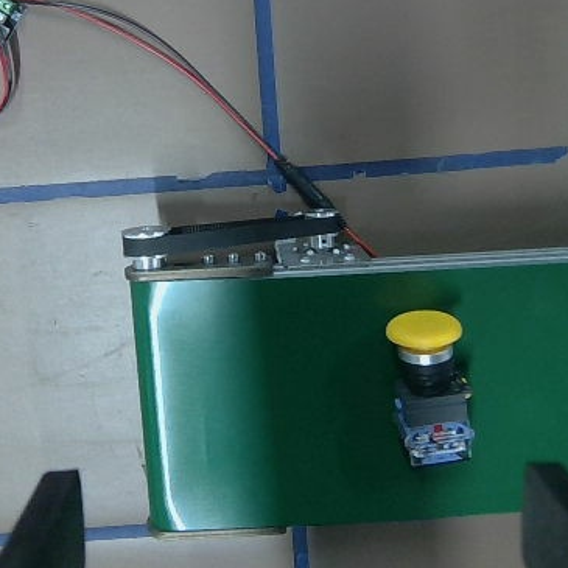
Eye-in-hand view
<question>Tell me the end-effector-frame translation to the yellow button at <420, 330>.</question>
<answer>Go 8.2 cm to the right, 2.5 cm down and 22.6 cm forward.</answer>
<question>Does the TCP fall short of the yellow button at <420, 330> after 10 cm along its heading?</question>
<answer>yes</answer>
